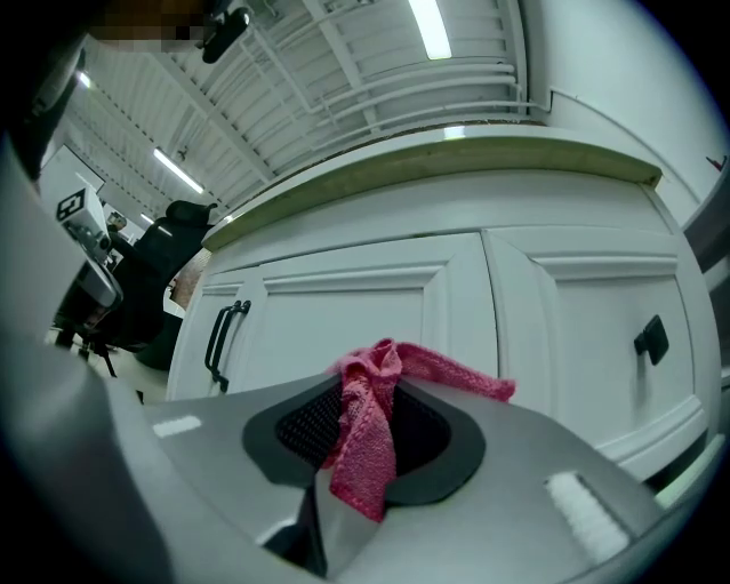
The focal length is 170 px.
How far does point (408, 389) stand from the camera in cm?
8.4

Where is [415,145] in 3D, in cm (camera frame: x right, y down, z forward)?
(5.4, -15.7, 14.8)

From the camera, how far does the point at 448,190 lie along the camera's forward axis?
6.10 inches

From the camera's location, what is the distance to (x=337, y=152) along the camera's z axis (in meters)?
1.641

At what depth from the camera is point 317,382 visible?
91mm

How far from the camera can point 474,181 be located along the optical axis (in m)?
0.147

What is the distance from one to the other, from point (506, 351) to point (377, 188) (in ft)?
0.717

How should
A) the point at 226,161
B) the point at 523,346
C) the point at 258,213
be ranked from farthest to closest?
the point at 226,161 > the point at 258,213 > the point at 523,346

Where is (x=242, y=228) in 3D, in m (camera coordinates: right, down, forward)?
(-0.262, -0.136, 0.312)

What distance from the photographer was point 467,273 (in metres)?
0.115

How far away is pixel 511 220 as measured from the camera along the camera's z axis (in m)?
0.115

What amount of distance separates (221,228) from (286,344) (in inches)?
14.26

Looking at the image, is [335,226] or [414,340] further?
[335,226]

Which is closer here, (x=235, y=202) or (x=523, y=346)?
(x=523, y=346)

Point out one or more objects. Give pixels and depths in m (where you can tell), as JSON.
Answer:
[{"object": "door panel", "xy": [341, 316], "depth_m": 0.147}, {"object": "pink cloth", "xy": [370, 423]}]

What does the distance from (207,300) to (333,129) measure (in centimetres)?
224.2

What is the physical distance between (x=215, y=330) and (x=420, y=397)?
0.866ft

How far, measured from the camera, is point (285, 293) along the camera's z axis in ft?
0.623
